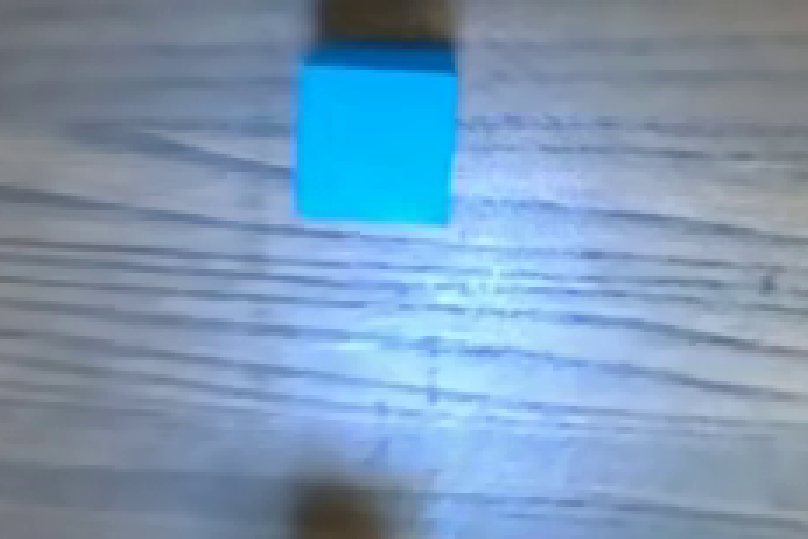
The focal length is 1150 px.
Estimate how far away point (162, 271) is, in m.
0.238
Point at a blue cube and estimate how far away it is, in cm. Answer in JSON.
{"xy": [379, 89], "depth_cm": 19.6}
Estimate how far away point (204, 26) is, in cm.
22.0
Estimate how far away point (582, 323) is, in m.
0.234
